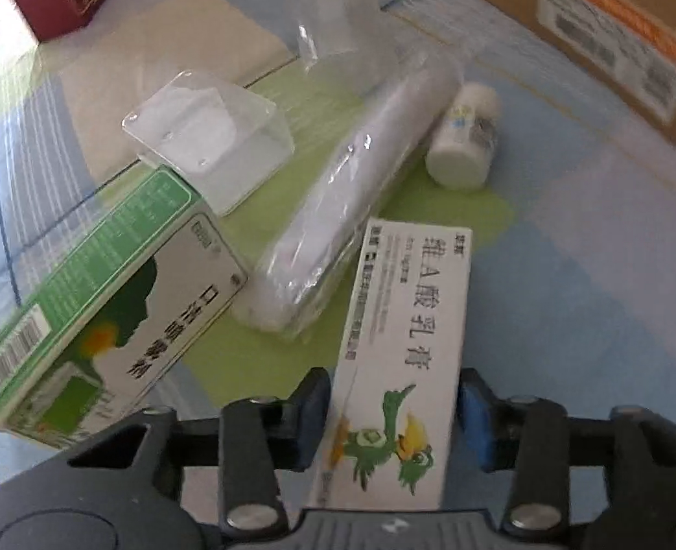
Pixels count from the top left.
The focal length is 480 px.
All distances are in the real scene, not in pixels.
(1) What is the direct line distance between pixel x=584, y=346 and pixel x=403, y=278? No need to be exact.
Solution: about 3in
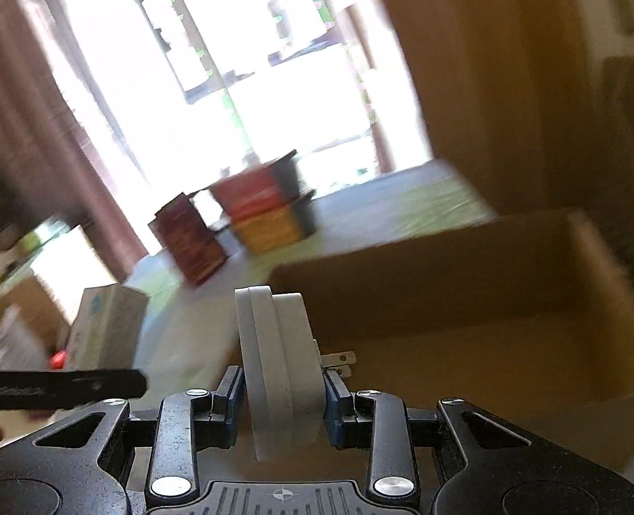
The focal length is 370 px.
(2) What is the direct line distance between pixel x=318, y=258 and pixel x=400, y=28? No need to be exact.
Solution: about 22in
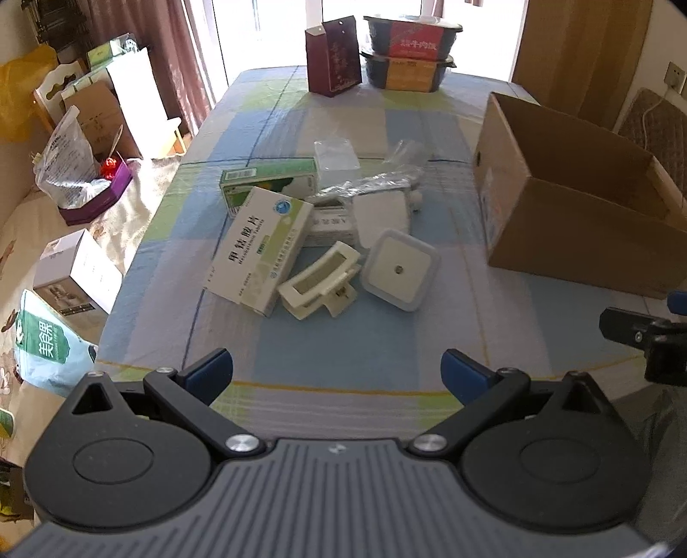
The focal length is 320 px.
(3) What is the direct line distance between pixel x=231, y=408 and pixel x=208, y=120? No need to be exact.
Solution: about 21in
